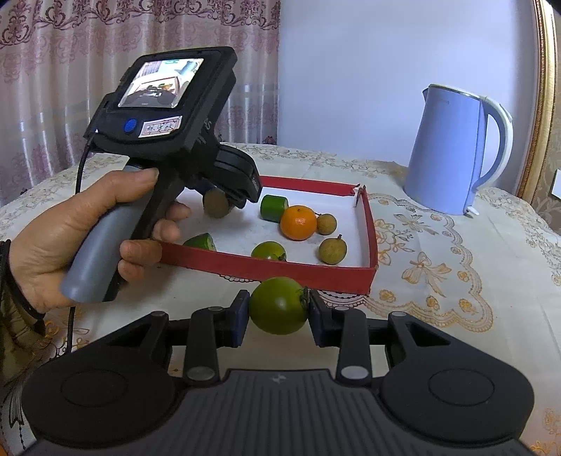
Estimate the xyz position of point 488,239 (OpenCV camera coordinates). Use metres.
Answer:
(0.350, 0.009, 0.335)

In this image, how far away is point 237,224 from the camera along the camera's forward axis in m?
0.337

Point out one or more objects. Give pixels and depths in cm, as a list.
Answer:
- round green tomato-like fruit [279, 306]: 12.3 cm

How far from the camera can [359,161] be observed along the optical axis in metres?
0.620

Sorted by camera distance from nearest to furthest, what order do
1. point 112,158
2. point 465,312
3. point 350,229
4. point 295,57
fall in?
point 465,312
point 350,229
point 112,158
point 295,57

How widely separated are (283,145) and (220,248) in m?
1.208

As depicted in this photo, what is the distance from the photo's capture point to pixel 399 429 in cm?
3.6

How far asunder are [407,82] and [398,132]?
0.764 ft

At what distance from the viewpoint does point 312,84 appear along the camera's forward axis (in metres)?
1.124

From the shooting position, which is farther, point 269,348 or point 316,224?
point 316,224

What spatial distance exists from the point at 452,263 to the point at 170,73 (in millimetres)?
356

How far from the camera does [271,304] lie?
124 mm

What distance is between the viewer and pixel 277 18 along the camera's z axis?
1.031 meters

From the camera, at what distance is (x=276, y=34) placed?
1.082m

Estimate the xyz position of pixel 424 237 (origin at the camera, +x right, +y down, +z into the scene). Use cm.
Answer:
(20.4, 0.6, 32.8)

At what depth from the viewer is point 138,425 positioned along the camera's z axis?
0.035m

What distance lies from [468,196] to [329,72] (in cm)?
96.1

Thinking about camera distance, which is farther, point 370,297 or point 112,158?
point 112,158
